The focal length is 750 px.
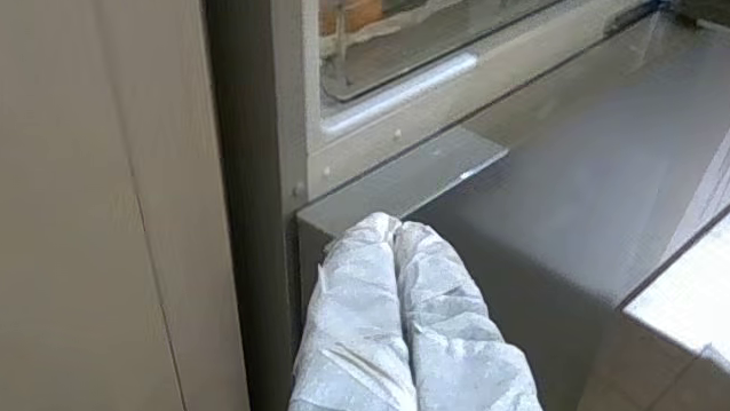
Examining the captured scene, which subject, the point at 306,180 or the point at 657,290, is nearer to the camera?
the point at 306,180

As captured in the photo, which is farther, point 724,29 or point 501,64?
point 724,29

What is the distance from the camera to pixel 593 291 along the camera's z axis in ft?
3.311

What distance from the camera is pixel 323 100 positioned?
57.9 centimetres

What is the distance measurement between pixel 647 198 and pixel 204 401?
0.627m

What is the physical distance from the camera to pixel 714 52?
2.949ft

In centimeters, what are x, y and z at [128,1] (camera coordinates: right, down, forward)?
(-13.4, -11.4, 42.7)

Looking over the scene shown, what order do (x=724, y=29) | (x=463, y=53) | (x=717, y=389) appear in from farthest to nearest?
(x=717, y=389) → (x=724, y=29) → (x=463, y=53)

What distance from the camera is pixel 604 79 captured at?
758 millimetres

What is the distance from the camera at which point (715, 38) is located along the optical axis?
2.826 feet

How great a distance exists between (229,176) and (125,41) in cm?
19.2

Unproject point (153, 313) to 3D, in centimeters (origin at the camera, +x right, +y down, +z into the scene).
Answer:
(-16.4, 8.2, 56.4)

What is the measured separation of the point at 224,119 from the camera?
580 mm

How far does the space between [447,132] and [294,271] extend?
0.182 metres

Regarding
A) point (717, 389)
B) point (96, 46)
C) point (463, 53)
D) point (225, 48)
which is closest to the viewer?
point (96, 46)

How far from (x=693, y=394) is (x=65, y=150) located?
1321 millimetres

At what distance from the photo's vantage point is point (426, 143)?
660 mm

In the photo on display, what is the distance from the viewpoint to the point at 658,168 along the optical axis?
37.73 inches

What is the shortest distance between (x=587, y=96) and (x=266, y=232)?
33.1 centimetres

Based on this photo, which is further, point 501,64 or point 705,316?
point 705,316

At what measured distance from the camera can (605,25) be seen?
31.75 inches

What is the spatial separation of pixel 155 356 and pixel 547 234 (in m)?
0.423

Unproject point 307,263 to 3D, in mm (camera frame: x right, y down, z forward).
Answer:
(-50, 47, 616)
